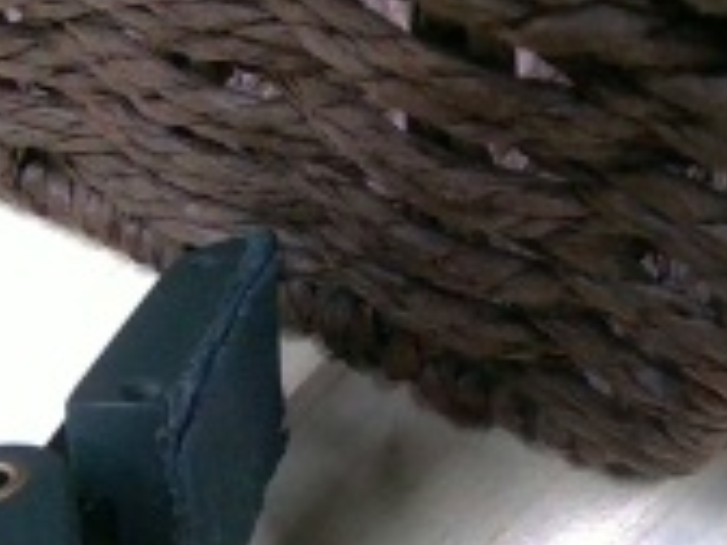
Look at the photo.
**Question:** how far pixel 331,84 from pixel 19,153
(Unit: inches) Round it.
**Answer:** 2 in

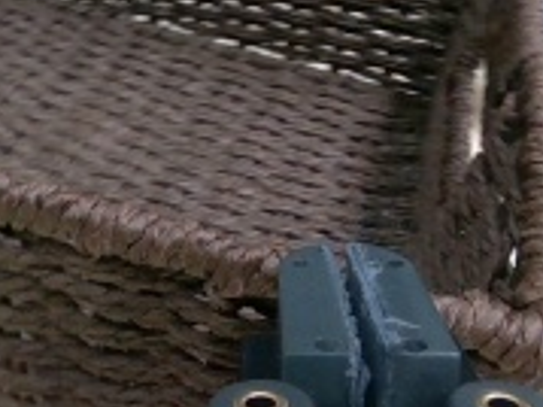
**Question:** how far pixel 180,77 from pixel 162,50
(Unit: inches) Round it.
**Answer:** 1 in

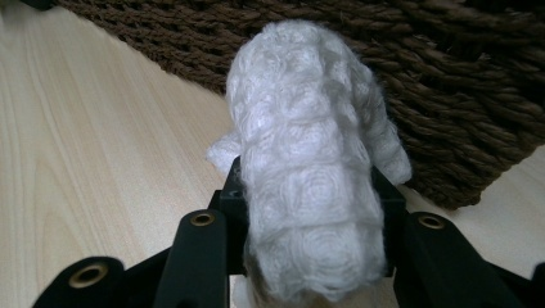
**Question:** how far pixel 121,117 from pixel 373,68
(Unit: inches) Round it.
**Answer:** 6 in

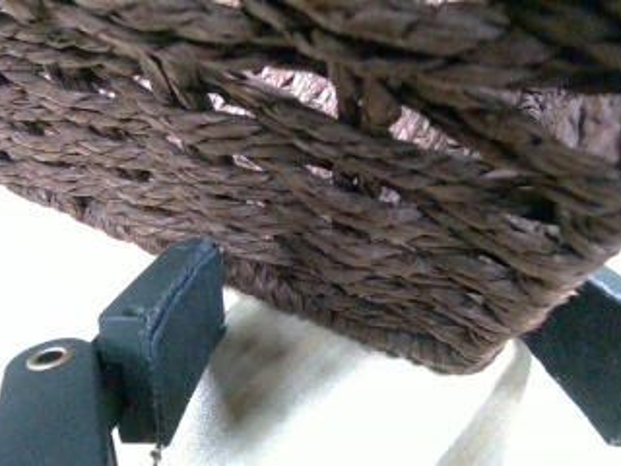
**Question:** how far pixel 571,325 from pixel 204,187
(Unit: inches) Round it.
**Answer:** 3 in

